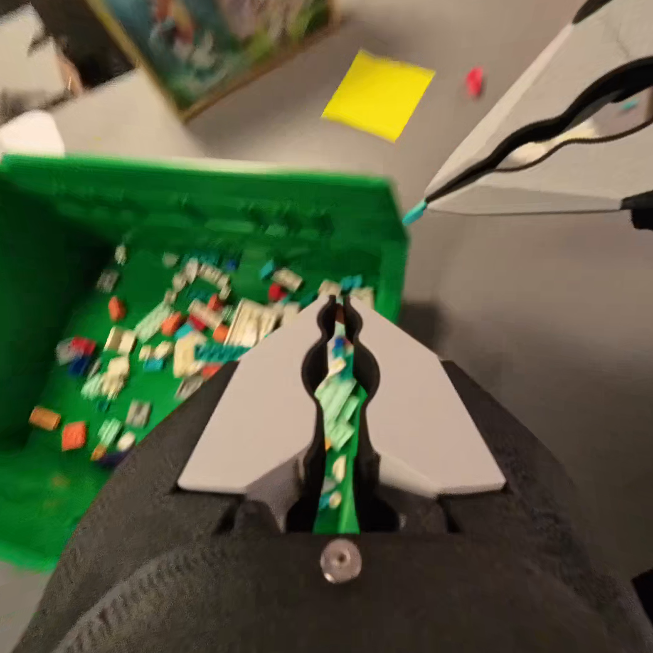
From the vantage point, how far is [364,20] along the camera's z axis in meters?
0.344

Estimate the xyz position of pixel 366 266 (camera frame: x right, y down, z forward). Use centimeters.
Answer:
(3.2, -4.6, 25.6)

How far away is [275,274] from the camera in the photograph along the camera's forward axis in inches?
10.91

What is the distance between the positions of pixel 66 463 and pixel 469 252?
0.350 metres

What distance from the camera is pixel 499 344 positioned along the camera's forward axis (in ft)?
0.784

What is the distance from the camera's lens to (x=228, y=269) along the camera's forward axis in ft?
0.948

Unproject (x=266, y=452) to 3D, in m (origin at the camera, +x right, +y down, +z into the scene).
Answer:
(-0.012, 0.026, 0.071)

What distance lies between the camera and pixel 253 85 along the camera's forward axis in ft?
1.133

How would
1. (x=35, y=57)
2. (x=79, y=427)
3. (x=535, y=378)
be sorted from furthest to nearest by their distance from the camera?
(x=35, y=57) → (x=79, y=427) → (x=535, y=378)

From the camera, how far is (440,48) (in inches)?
12.56

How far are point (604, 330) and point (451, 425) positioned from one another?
231mm

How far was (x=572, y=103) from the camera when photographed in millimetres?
105

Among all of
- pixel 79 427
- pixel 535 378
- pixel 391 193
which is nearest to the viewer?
pixel 391 193

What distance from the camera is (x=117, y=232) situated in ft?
0.955

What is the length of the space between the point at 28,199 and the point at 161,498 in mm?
304

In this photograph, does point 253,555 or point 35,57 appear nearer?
point 253,555

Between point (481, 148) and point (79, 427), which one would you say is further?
point (79, 427)

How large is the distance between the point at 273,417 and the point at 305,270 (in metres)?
0.211

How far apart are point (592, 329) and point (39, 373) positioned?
430mm

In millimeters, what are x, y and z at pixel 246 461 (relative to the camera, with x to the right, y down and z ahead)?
(-16, 28, 69)

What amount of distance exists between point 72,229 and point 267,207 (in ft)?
0.626

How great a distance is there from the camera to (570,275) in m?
0.242
